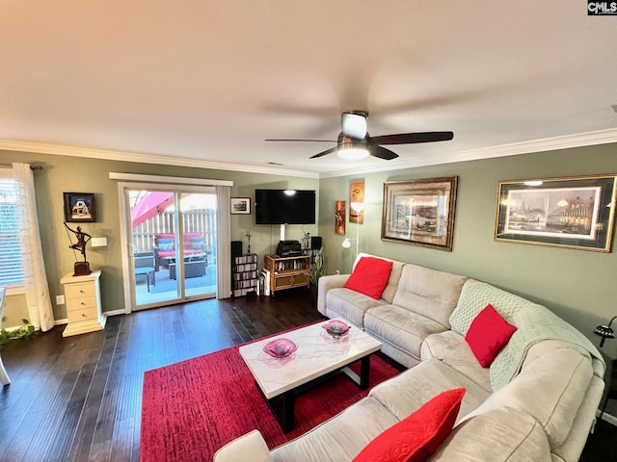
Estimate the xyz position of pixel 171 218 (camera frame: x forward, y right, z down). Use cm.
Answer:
(410, -228, -20)

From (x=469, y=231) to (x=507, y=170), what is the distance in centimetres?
76

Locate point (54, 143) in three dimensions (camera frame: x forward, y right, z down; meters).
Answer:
(3.07, -3.17, -1.09)

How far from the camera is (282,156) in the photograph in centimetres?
357

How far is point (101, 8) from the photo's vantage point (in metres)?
0.91

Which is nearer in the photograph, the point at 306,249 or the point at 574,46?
the point at 574,46

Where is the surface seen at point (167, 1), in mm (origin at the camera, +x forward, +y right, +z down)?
(883, -505, -823)

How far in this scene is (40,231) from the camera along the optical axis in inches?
126

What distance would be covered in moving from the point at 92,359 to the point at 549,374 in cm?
384

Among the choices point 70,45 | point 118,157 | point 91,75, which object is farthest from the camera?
point 118,157

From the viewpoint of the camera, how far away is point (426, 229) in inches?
136

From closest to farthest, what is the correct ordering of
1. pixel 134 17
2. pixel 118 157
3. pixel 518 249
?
1. pixel 134 17
2. pixel 518 249
3. pixel 118 157

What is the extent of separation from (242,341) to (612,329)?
3.55 metres

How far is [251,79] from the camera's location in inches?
55.7

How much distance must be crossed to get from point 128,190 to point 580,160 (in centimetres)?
534

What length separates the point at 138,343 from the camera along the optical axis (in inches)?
118

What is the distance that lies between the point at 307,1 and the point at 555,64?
1.25 meters

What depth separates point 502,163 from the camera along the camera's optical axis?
8.89ft

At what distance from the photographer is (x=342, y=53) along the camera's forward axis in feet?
3.81

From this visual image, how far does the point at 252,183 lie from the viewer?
4691mm

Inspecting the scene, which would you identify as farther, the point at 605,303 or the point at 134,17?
the point at 605,303

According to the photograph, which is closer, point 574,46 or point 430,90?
point 574,46

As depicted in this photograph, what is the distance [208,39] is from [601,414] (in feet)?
11.9
